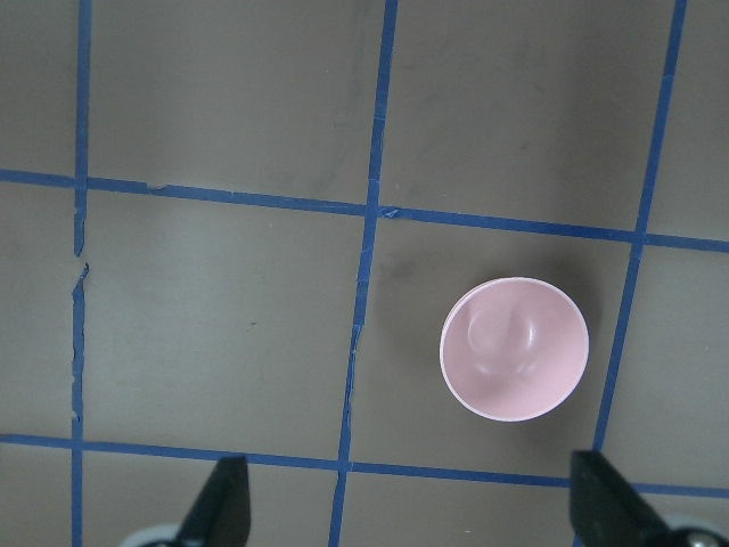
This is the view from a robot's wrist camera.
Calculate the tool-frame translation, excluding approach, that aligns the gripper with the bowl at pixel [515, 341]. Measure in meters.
right: 0.118 m and down: 0.034 m
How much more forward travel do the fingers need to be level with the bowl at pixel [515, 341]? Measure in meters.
about 0.313 m
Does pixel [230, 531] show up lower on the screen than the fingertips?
yes
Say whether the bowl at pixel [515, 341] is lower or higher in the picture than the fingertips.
higher
